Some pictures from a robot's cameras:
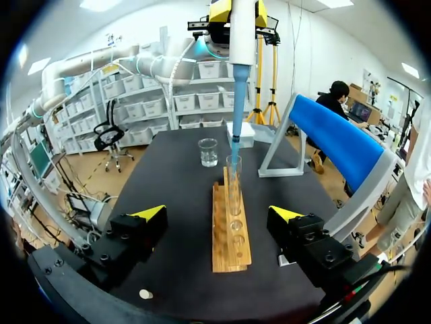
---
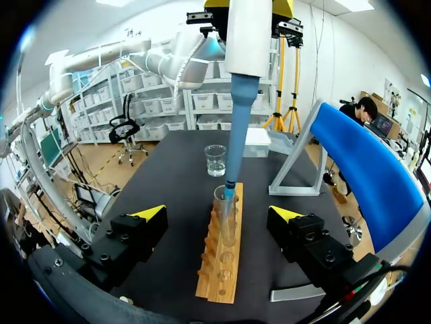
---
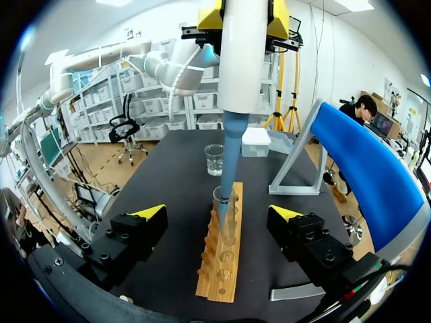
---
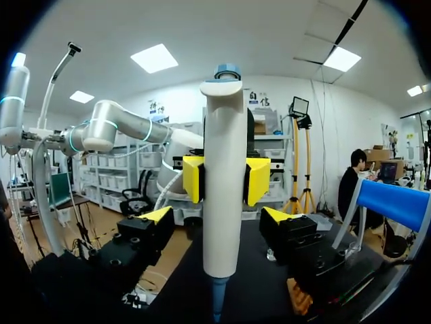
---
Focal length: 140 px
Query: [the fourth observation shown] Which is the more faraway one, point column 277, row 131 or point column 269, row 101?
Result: Point column 269, row 101.
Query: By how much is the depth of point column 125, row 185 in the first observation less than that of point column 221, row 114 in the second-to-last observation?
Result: 1740 millimeters.
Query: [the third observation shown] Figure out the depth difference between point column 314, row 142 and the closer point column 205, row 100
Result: 330 millimeters.
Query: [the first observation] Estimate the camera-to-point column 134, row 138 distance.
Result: 1971 millimeters.
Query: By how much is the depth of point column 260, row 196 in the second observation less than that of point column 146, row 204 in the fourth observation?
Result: 1301 millimeters.
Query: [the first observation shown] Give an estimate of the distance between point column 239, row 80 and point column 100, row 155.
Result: 3006 millimeters.
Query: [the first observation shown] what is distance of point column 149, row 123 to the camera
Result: 2070 millimeters.
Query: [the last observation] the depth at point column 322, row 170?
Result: 2057 millimeters.
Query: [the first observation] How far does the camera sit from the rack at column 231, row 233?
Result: 216 millimeters.
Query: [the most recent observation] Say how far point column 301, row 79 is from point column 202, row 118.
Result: 2139 millimeters.
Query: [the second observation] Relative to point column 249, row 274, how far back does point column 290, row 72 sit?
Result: 1525 millimeters.
